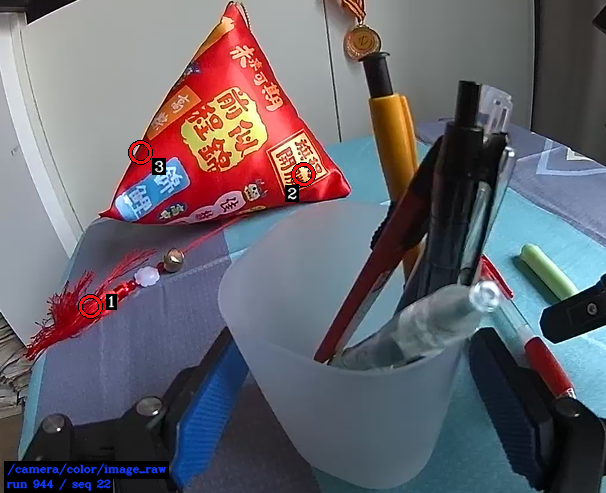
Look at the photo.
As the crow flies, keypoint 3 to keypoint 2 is 13cm.
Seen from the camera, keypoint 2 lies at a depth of 30cm.
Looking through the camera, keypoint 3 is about 25cm away.
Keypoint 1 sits 25cm from the camera.
